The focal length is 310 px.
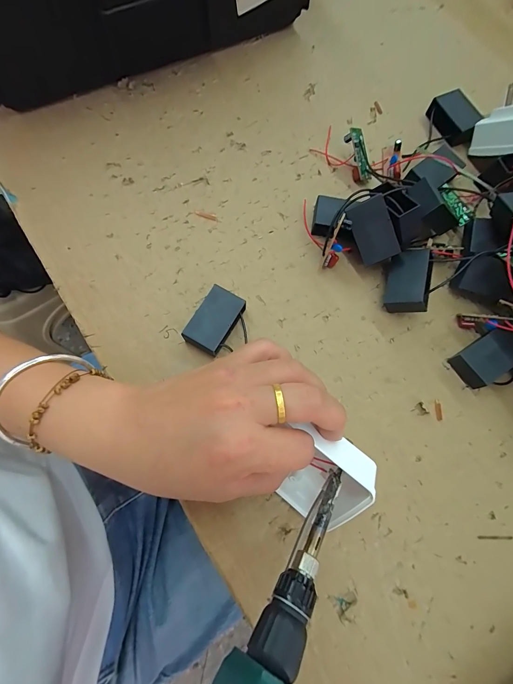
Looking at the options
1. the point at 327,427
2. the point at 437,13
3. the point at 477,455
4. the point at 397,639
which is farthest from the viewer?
the point at 437,13

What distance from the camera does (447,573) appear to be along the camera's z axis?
8.07 inches

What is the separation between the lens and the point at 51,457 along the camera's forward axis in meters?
0.263

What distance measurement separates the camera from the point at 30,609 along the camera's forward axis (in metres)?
0.164

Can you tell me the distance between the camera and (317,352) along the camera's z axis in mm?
244

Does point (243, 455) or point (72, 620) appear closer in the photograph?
point (243, 455)

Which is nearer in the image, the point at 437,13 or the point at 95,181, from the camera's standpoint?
the point at 95,181

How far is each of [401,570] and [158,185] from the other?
355 millimetres

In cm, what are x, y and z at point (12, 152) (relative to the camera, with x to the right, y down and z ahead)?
(-22.6, -17.5, 28.6)

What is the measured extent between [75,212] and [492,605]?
0.430 meters

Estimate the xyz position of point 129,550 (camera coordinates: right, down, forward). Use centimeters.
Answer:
(-12.7, 20.7, 30.7)

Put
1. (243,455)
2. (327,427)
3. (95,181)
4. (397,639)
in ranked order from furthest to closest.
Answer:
(95,181) > (397,639) > (327,427) > (243,455)

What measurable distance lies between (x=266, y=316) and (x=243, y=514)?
146 mm

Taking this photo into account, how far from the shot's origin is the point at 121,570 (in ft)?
0.942

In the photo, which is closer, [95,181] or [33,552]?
[33,552]

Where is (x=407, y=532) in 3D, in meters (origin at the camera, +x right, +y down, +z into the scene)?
(0.103, 0.130, 0.211)

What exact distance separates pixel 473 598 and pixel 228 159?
39.1 centimetres

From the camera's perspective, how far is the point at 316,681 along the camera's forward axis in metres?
0.187

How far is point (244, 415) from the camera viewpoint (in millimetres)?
144

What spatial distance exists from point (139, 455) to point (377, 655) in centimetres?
19.5

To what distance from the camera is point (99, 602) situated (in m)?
0.248

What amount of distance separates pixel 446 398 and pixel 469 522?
0.085 m

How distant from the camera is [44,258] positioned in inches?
10.06
